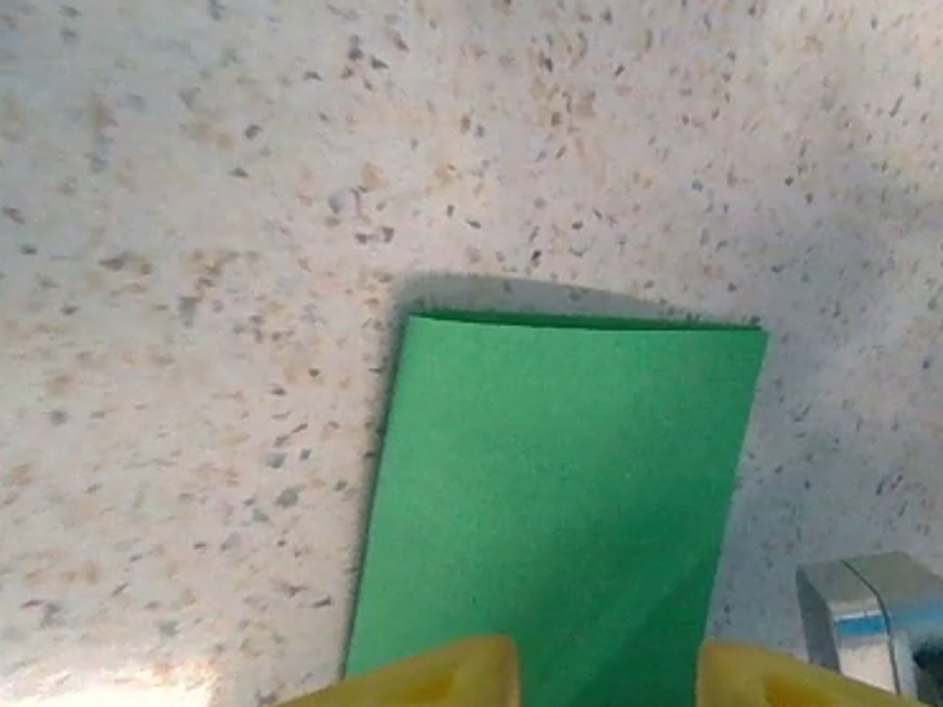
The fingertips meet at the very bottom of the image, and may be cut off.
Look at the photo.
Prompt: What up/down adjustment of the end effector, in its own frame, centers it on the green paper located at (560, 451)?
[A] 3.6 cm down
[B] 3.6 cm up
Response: A

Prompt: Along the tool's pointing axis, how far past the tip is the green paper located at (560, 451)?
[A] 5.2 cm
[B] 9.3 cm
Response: B

